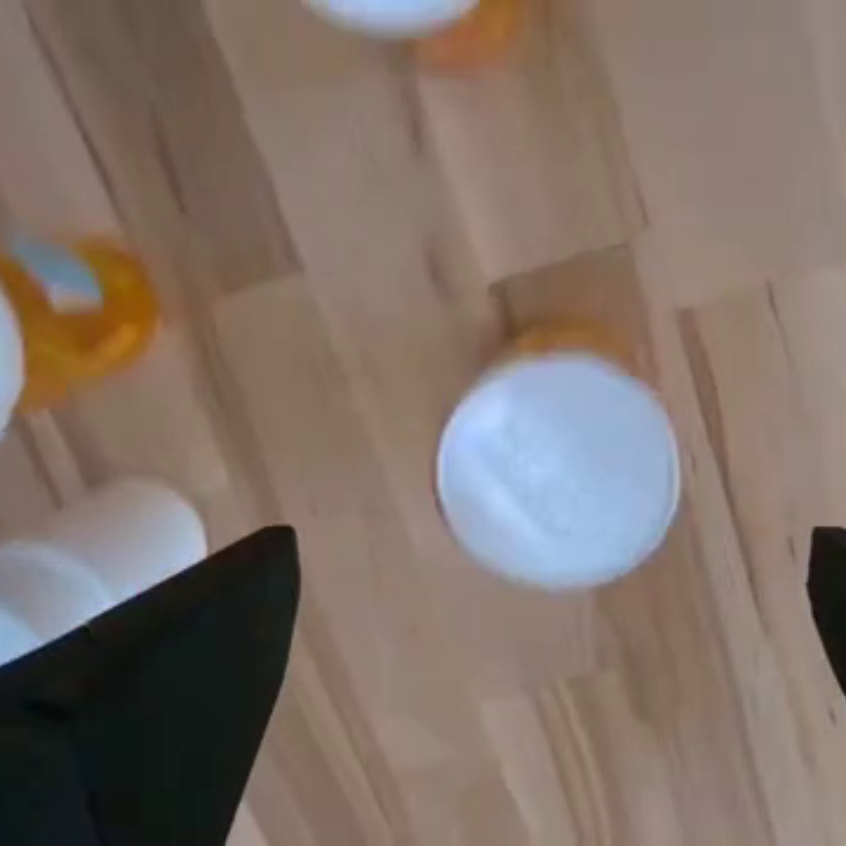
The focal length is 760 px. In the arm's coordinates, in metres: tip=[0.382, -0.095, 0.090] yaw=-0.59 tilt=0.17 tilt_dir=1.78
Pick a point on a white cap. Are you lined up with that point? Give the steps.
White cap: at (555, 471)
Going straight down, the gripper lands at: (571, 486)
Gap right in the image ≈ -0.002 m
Gap up in the image ≈ 0.003 m
Image right, in the arm's axes = (cos(yaw), sin(yaw)) = (cos(-0.59), sin(-0.59)) = (0.831, -0.556)
Image up, in the arm's axes = (-sin(yaw), cos(yaw)) = (0.556, 0.831)
Move = gap right × image right + gap up × image up = -0.002 × (0.831, -0.556) + 0.003 × (0.556, 0.831) = (0.000, 0.004) m
Target = tip + move = (0.382, -0.095) + (0.000, 0.004) = (0.382, -0.091) m
Length of the move = √(0.000² + 0.004²) = 0.004 m
Lined up (within 0.02 m)? 0.004 < 0.02, so yes
